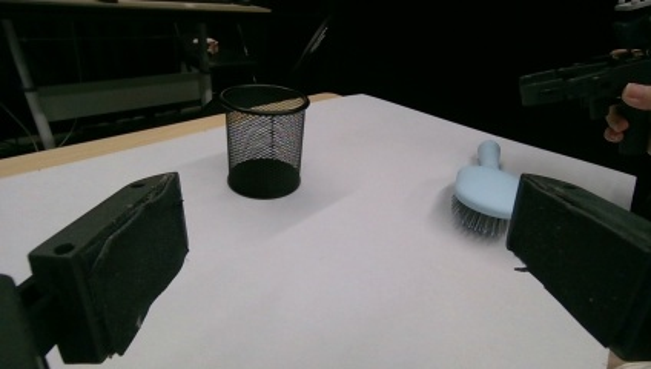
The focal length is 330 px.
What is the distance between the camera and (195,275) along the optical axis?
0.255 m

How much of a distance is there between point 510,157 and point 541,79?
150 millimetres

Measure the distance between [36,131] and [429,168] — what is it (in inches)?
71.54

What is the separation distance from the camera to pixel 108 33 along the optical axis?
155.1cm

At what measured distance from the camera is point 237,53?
2172 millimetres

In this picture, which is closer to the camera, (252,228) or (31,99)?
(252,228)

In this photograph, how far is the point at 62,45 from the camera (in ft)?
4.683

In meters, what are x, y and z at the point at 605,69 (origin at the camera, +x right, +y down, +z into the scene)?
(0.295, -0.120, 0.347)

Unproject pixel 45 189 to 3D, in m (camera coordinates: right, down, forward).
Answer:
(-0.279, 0.005, 0.329)

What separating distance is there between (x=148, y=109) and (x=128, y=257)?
2151mm

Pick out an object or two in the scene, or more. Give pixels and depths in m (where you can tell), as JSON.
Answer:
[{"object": "mesh cup", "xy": [263, 142]}, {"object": "brush", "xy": [484, 188], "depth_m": 0.326}]

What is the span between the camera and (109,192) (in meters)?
0.335

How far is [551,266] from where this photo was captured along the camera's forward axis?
0.079m

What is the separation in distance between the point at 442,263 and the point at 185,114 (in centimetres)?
206.9

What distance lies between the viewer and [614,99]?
0.357 m

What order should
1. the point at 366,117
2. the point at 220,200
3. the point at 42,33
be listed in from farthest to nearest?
the point at 42,33 > the point at 366,117 > the point at 220,200

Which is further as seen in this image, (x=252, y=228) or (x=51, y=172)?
(x=51, y=172)

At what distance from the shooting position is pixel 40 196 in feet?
1.052
